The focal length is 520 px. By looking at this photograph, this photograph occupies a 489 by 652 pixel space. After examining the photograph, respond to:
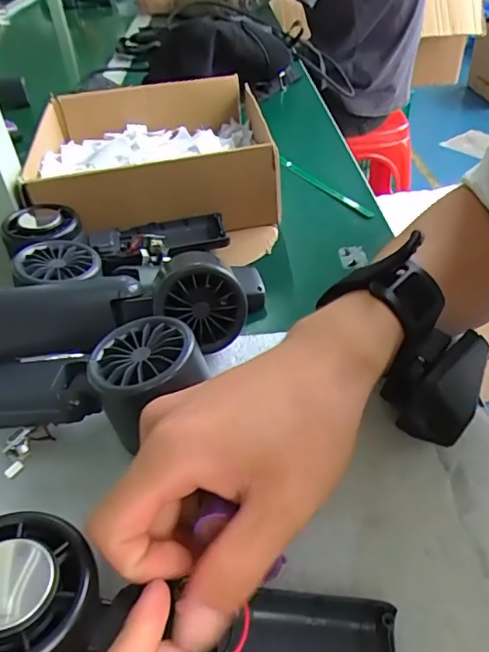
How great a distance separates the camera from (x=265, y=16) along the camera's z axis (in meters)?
1.163

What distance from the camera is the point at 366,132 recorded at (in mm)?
1358

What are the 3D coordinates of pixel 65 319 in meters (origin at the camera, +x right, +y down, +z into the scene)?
(-0.107, -0.004, 0.311)

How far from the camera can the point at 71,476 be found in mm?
272

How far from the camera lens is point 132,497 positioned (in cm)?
17.6

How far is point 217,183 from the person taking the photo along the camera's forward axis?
0.411 m

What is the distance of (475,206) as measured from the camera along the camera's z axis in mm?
327

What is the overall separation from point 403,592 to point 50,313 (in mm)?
236

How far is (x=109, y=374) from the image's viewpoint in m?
0.245

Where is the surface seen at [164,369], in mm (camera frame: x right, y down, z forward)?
(-36, 20, 237)

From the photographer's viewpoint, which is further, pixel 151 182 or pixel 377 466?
pixel 151 182

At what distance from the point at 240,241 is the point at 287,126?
1.204 feet

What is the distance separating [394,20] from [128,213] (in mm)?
1092

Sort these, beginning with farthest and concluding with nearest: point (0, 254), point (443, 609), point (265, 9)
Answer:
point (265, 9) > point (0, 254) > point (443, 609)

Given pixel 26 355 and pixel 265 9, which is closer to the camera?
pixel 26 355

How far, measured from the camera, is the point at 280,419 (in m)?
0.190

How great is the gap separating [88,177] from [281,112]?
43.4cm

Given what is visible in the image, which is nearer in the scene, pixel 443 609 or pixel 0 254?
pixel 443 609

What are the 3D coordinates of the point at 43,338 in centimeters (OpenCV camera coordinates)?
(-12.0, 0.7, 31.0)

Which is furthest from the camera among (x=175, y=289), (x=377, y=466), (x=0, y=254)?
(x=0, y=254)

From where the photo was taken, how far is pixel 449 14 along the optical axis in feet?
5.101

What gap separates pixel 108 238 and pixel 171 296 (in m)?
0.135

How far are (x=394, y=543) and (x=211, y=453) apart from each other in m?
0.108
